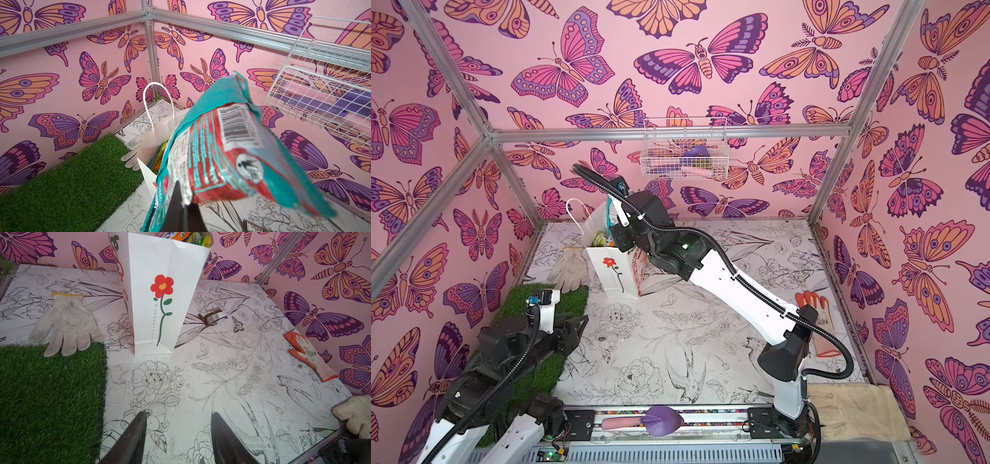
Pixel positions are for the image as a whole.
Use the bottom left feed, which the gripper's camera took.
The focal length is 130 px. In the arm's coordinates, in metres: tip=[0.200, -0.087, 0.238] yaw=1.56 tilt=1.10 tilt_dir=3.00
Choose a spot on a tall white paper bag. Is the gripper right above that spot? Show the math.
Tall white paper bag: pixel (176, 292)
Going straight down, the gripper lands at: (149, 437)
Gap right in the picture ≈ 0.009 m
Gap up in the picture ≈ 0.194 m
Picture right, in the arm's axes = (cos(yaw), sin(yaw)) = (cos(1.56), sin(1.56)) = (0.011, 1.000)
Picture up, in the arm's axes = (-sin(yaw), cos(yaw)) = (-1.000, 0.011)
Move = gap right × picture right + gap up × picture up = 0.009 × (0.011, 1.000) + 0.194 × (-1.000, 0.011) = (-0.194, 0.011) m
New position = tip + move = (0.200, -0.087) + (-0.194, 0.011) = (0.006, -0.076) m
Distance to move = √((-0.194)² + 0.011²) = 0.194 m
Lined up (within 0.02 m)? 0.194 ≥ 0.02, so no
